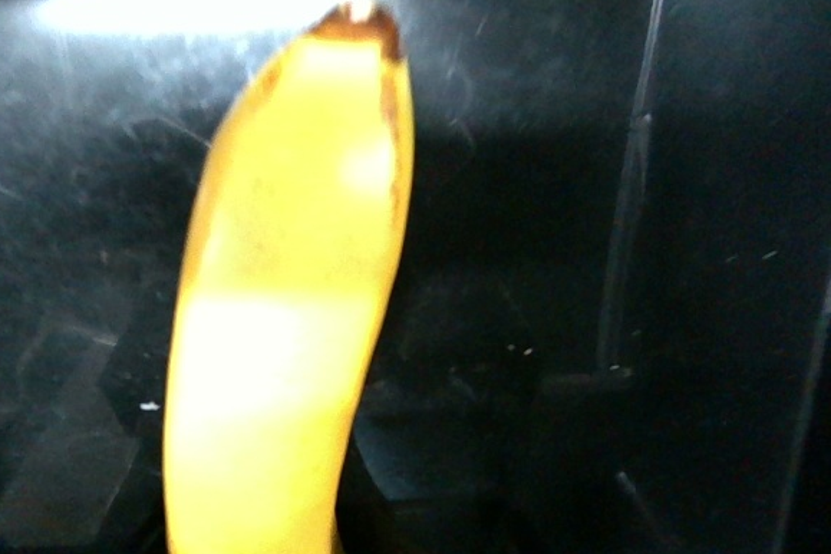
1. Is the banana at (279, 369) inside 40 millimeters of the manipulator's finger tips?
No
